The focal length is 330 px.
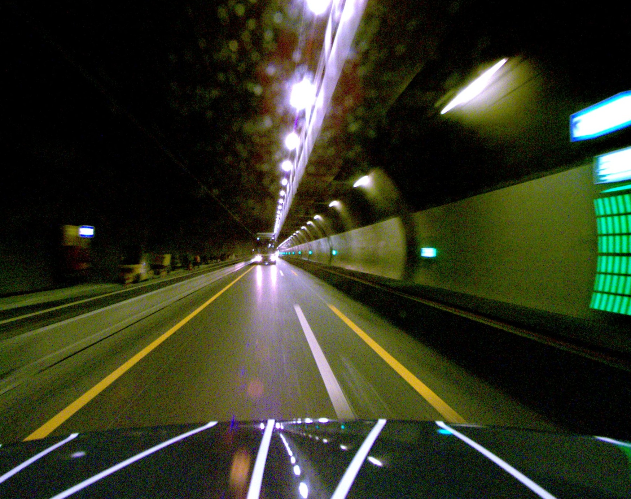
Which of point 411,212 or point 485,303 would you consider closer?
point 485,303

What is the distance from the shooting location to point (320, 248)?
43.7m

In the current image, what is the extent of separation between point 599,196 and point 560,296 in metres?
2.15

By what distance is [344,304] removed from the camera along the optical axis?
397 inches

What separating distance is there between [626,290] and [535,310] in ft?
6.27

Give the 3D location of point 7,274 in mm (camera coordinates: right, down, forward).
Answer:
(-12161, 974, 11406)

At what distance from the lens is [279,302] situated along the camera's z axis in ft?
35.4

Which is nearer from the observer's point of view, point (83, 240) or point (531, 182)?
point (531, 182)

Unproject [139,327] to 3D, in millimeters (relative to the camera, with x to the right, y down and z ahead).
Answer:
(-4079, 1785, 7047)

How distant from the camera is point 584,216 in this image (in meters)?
7.28

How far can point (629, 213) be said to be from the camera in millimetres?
6467

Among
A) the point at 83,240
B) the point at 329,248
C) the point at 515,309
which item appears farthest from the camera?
the point at 329,248

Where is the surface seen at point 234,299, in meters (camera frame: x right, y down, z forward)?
(-2.93, 1.78, 11.32)

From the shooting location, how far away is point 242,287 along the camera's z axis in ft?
50.3

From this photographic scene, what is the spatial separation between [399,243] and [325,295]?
6340 millimetres

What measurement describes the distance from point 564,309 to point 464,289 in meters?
3.55

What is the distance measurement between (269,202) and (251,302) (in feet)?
105

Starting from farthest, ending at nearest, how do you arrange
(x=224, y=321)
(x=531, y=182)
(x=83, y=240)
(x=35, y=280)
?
(x=83, y=240)
(x=35, y=280)
(x=531, y=182)
(x=224, y=321)

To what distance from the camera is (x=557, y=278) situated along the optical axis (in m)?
7.92

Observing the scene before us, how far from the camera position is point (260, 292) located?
13.5m

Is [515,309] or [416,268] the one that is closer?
[515,309]

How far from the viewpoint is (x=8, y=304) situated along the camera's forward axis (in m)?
10.0

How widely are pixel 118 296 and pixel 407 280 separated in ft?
41.0
